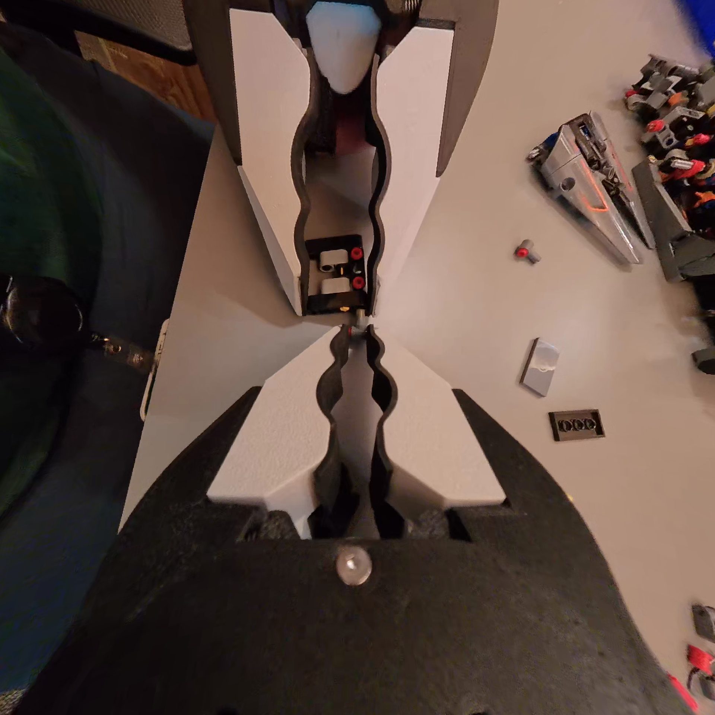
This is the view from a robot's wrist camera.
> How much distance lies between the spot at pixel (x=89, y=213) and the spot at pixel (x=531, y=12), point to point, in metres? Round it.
About 0.39 metres.
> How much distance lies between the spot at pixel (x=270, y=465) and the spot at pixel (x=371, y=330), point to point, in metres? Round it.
About 0.07 metres.
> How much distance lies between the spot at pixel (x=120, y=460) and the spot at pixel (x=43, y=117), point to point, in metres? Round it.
About 0.18 metres.
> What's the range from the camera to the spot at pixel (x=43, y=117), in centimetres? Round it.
I'd estimate 14 centimetres.
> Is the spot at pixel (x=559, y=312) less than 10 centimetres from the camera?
Nope
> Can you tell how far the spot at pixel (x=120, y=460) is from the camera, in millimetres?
Maybe 185 millimetres.
